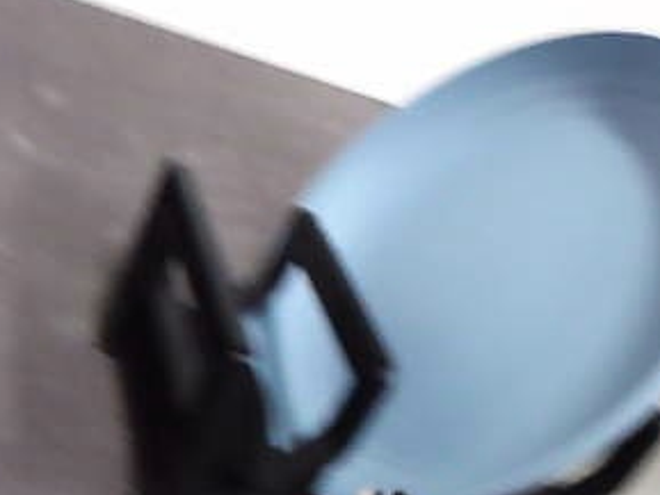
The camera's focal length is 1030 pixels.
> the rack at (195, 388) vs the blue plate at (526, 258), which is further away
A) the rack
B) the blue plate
B
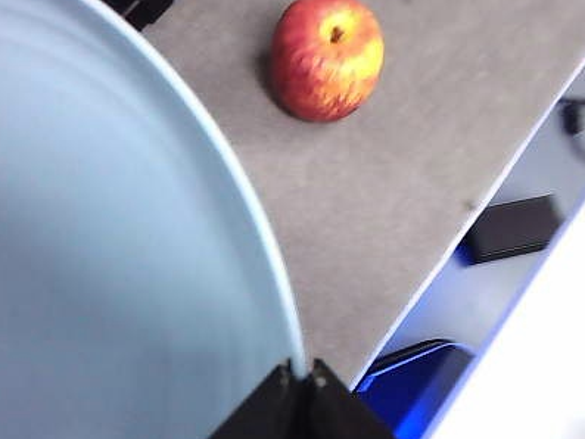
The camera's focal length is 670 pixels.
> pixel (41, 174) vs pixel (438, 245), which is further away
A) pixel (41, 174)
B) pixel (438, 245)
B
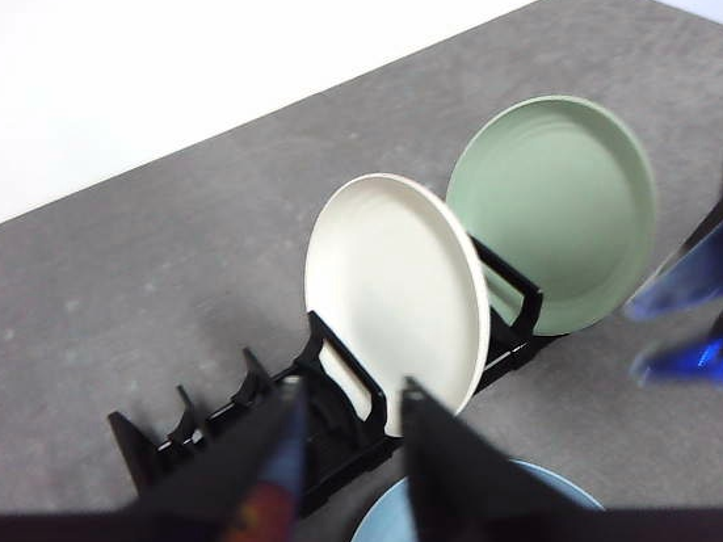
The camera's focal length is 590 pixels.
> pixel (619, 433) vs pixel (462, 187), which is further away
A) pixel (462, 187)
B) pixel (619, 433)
A
